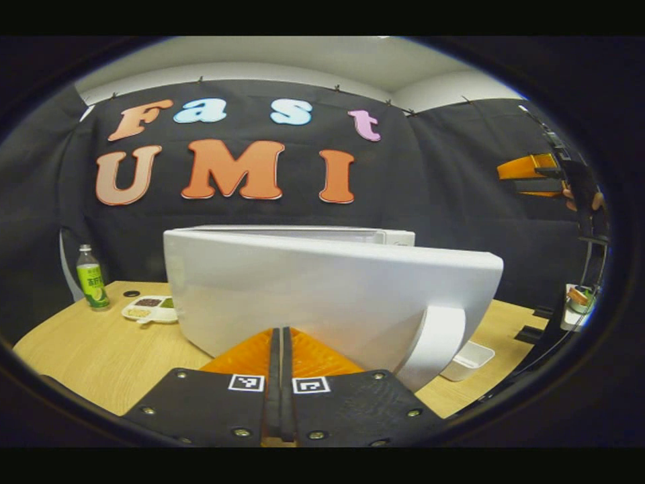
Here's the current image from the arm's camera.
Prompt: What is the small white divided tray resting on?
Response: The divided tray is resting on the wooden table.

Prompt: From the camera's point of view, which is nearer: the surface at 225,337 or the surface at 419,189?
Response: The surface at 225,337.

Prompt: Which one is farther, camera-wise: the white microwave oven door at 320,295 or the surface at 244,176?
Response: The surface at 244,176.

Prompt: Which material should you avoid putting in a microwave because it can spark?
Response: Metal, such as foil

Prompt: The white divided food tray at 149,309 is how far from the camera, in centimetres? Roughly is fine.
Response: Approx. 38 cm.

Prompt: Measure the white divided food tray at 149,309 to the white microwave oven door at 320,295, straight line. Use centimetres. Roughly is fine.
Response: Approx. 50 cm.

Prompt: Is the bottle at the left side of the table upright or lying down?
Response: Upright

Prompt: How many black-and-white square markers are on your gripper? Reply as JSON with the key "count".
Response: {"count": 2}

